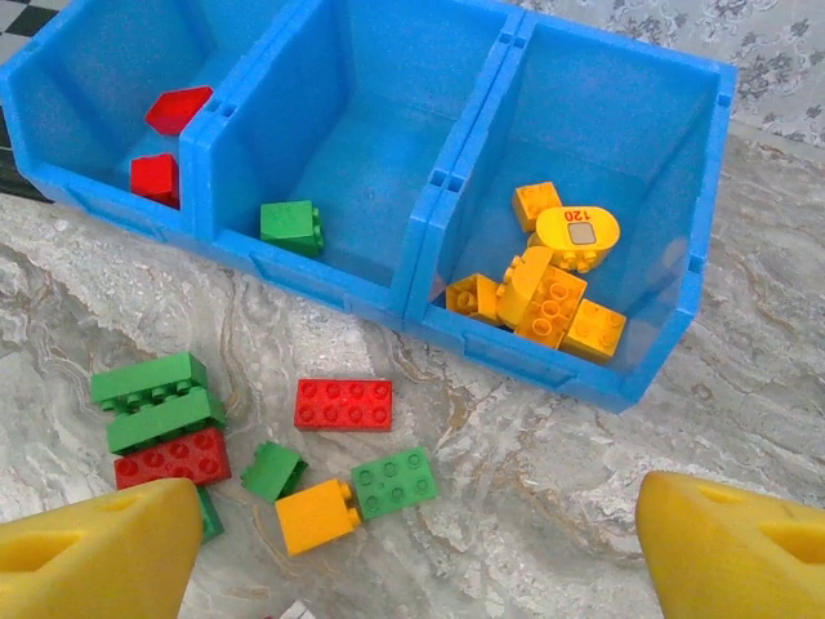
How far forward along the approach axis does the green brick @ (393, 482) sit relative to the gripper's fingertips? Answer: approximately 6.6 inches
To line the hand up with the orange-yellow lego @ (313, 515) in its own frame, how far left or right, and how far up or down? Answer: left by 2.3 inches, down by 6.3 inches
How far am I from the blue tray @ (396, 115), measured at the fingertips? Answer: approximately 16.8 inches
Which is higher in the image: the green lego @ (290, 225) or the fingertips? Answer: the green lego @ (290, 225)
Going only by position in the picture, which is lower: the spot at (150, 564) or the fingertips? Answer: the spot at (150, 564)
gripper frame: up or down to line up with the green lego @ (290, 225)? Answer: down
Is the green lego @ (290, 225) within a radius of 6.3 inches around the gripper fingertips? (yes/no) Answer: no
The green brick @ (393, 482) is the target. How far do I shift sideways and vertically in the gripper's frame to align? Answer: left by 0.5 inches, down by 6.3 inches
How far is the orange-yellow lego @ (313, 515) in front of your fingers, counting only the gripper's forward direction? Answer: approximately 5.7 inches
